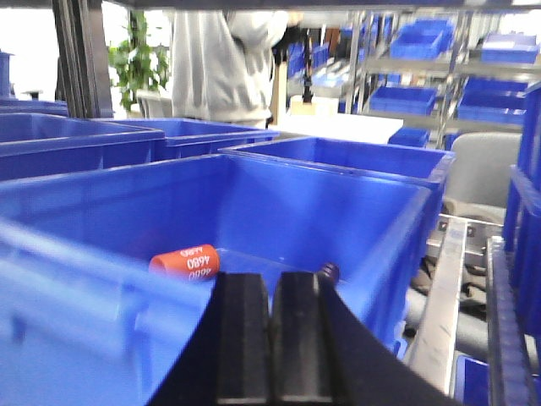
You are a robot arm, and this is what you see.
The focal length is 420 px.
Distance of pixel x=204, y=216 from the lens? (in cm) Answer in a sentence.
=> Pixel x=204, y=216 is at a depth of 62 centimetres.
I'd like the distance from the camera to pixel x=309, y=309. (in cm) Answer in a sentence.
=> Along the camera's viewing axis, pixel x=309, y=309 is 10 centimetres out.
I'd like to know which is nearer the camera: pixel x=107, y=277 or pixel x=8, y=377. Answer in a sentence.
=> Comparing pixel x=107, y=277 and pixel x=8, y=377, the smaller distance from the camera belongs to pixel x=107, y=277.
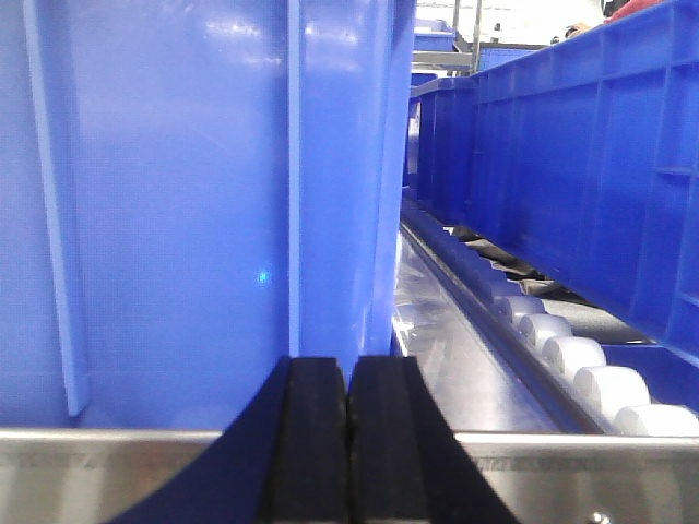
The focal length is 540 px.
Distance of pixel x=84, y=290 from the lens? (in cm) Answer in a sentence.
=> Pixel x=84, y=290 is at a depth of 19 centimetres.
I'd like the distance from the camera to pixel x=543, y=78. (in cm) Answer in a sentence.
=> Along the camera's viewing axis, pixel x=543, y=78 is 40 centimetres out.
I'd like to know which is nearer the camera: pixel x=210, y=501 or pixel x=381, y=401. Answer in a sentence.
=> Comparing pixel x=210, y=501 and pixel x=381, y=401, the smaller distance from the camera belongs to pixel x=210, y=501.
